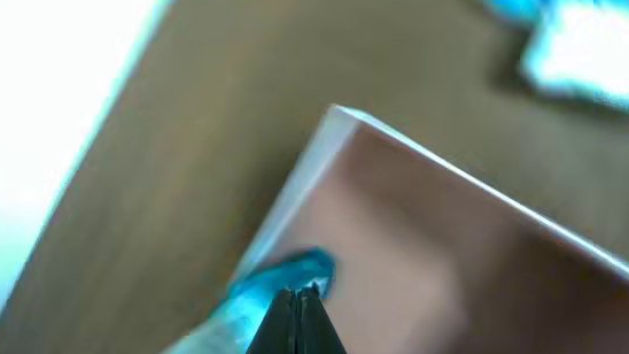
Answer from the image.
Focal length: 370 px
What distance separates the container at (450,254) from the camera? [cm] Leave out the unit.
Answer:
28.0
